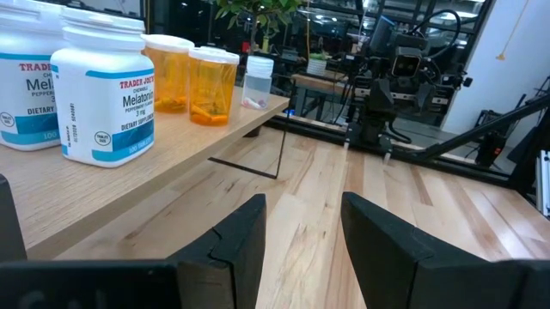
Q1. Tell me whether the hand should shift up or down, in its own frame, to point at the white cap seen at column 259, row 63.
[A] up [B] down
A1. [A]

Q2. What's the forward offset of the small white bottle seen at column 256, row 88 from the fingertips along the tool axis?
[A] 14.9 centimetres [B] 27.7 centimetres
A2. [B]

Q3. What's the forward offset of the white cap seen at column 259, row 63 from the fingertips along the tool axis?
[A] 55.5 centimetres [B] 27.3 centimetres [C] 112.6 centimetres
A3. [B]

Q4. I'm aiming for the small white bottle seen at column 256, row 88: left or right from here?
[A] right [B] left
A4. [B]

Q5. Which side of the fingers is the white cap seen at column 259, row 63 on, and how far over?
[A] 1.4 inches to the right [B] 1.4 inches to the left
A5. [B]

